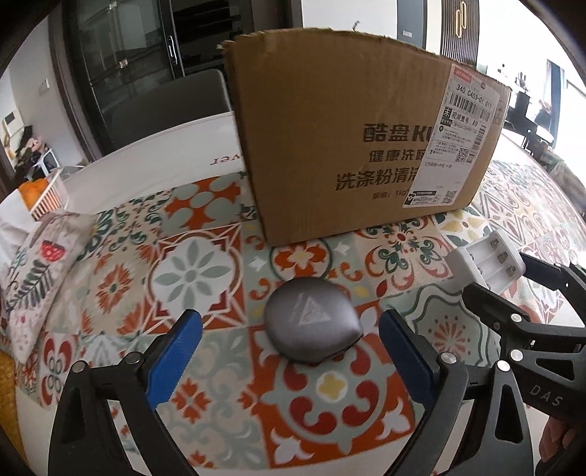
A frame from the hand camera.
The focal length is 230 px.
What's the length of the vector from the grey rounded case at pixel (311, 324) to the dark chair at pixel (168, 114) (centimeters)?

About 62 cm, straight-line.

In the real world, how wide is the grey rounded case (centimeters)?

About 5 cm across.

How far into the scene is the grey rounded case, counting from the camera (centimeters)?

I'd say 12 cm.

